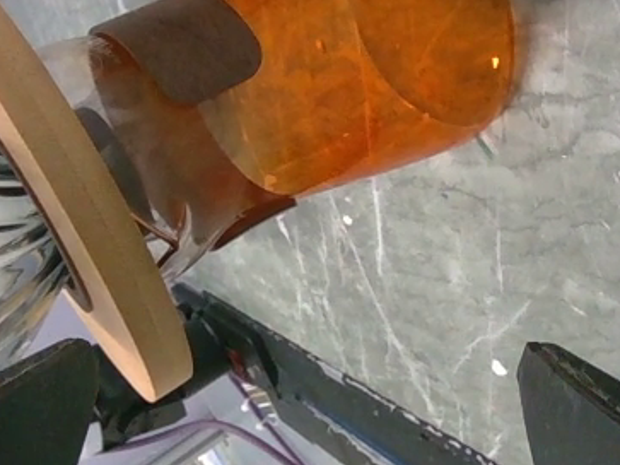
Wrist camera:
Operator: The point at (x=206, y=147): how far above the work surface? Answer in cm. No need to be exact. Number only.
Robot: 10
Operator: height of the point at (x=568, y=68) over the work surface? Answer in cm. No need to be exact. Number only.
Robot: 0
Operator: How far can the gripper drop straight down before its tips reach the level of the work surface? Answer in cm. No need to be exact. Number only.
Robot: 12
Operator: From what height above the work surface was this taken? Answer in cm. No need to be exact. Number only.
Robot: 16
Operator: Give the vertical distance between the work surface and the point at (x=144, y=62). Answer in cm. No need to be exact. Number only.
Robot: 10
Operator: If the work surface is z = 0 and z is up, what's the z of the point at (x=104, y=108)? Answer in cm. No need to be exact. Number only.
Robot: 12
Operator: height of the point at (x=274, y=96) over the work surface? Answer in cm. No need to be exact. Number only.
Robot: 8
